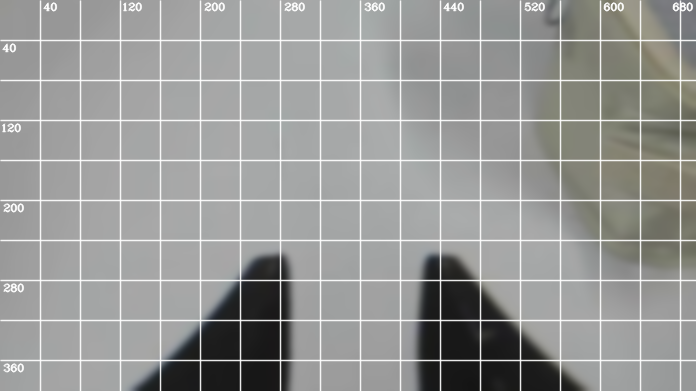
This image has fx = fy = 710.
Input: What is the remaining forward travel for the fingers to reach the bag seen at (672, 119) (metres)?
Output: Approximately 0.175 m.
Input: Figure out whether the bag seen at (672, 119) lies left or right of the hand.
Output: Right.
